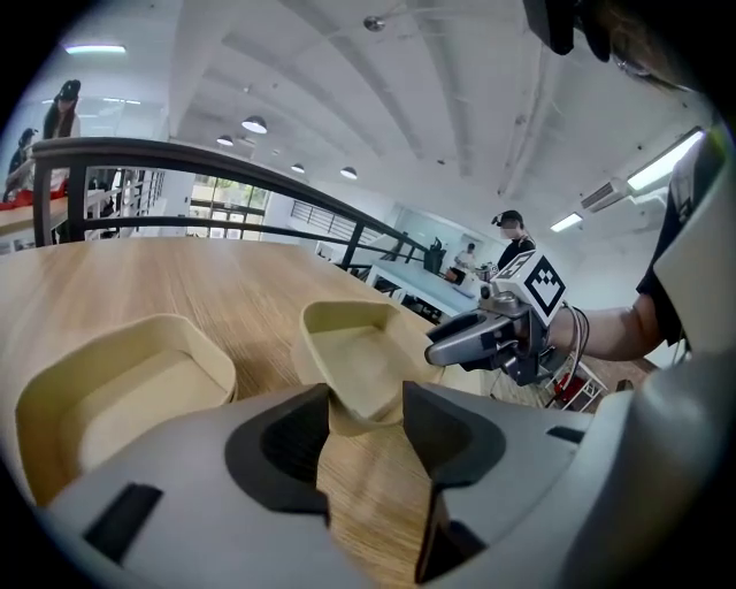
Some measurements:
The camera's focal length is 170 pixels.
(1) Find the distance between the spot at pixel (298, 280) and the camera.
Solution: roughly 43.2 cm
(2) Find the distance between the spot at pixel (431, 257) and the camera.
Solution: roughly 221.8 cm
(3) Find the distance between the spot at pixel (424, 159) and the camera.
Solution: roughly 288.7 cm
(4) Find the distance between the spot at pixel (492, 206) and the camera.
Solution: roughly 290.6 cm
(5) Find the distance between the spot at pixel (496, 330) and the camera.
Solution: roughly 15.4 cm
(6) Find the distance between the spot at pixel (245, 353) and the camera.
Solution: roughly 18.8 cm
